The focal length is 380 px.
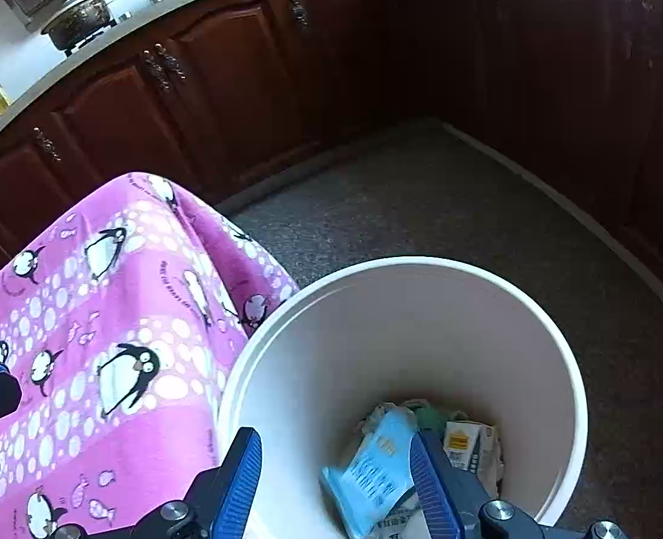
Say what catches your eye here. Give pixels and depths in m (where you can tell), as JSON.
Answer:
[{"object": "yellow-labelled carton", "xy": [469, 445], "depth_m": 0.349}, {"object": "light blue packet", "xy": [369, 478]}, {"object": "pot", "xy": [80, 20]}, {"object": "speckled floor", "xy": [448, 203], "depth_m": 1.074}, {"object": "pink penguin cloth", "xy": [106, 398], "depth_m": 0.197}, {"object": "white bucket", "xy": [559, 392], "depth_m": 0.224}]

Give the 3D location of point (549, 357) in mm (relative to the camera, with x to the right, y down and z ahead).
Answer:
(162, 58, 240)

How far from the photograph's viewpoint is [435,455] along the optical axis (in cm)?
9.1

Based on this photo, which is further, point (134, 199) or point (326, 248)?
point (326, 248)

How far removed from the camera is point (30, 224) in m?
0.978

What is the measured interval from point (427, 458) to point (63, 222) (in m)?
0.404

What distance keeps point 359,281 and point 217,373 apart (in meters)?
0.145

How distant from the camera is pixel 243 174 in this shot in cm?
124.9

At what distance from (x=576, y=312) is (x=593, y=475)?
37.1 centimetres

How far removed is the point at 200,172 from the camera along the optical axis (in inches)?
46.50

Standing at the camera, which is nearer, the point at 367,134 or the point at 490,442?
the point at 490,442

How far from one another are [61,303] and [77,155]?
946 mm

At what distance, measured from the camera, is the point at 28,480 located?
0.171m

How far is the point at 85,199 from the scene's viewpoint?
0.337m

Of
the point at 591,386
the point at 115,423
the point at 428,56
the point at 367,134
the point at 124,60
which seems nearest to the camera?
the point at 115,423

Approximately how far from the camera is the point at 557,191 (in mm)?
917

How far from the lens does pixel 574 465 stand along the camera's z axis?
17.3 centimetres

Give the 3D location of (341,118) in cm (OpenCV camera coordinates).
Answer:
(3.4, -53.9, 126.0)
